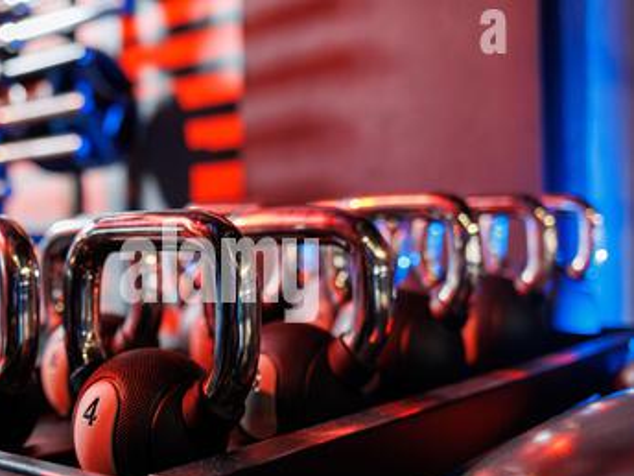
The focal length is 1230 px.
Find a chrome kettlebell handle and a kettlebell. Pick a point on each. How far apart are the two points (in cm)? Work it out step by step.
Chrome kettlebell handle: at (10, 290), depth ≈ 102.1 cm
Kettlebell: at (159, 380), depth ≈ 93.8 cm
Difference in the image plane ≈ 14.6 cm
Depth difference = 102.1 − 93.8 = 8.3 cm
Total distance = √(difference in the image plane² + depth difference²) = √(14.6² + 8.3²) = 16.8 cm
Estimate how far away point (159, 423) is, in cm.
92.0
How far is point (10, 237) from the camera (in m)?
1.032
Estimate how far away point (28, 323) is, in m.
1.025
